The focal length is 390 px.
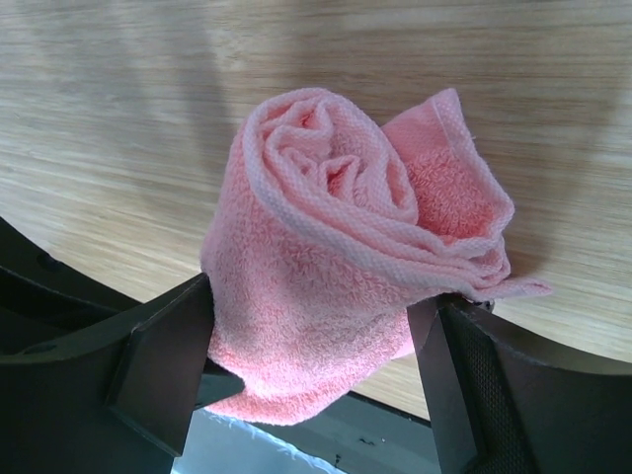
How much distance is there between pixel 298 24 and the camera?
0.390 feet

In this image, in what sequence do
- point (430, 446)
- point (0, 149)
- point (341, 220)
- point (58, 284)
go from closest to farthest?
point (341, 220), point (58, 284), point (430, 446), point (0, 149)

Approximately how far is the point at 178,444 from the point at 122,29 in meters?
0.152

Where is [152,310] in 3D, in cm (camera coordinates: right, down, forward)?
(-4.4, 2.0, 10.4)

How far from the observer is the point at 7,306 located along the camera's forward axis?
11.6 cm

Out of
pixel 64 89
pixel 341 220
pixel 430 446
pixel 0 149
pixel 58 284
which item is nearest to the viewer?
pixel 341 220

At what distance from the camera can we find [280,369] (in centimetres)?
13.7

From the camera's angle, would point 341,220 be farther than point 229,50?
No

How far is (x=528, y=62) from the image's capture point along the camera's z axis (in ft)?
0.319

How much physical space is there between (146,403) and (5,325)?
49mm

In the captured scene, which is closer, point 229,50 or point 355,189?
point 355,189

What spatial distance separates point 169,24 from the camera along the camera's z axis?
140 millimetres

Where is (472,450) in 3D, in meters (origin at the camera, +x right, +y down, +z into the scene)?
(0.035, 0.048, 0.087)

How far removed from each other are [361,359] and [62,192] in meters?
0.234

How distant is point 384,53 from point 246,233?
0.066 meters

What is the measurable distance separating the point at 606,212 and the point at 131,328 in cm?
13.0

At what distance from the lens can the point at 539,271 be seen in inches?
5.11

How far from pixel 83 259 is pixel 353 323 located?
0.905 feet

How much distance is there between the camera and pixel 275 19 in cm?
12.1

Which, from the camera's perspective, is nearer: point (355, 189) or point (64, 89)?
point (355, 189)

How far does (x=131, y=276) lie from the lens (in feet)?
0.934

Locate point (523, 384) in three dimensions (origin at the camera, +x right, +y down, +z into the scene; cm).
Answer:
(3.7, 2.7, 6.9)

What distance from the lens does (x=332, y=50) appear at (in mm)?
119
